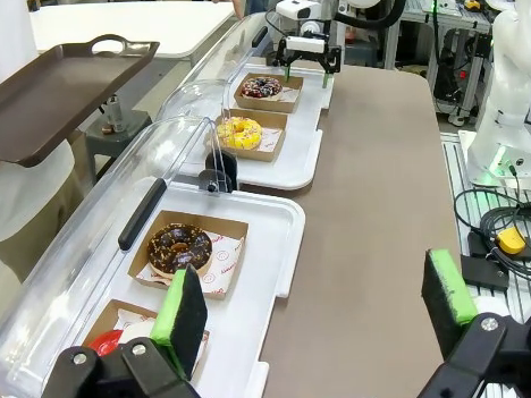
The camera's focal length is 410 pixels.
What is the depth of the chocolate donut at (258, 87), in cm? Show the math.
Real size ≈ 9.3 cm
Opposite edges: (242, 87), (281, 87)
Size in the image = 281 - 242 = 39 px
Depth = focal length · real size / size in the image = 410 · 9.3 / 39 = 97.8 cm
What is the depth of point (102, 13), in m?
1.666
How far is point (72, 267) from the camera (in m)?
0.355
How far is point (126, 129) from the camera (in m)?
1.743
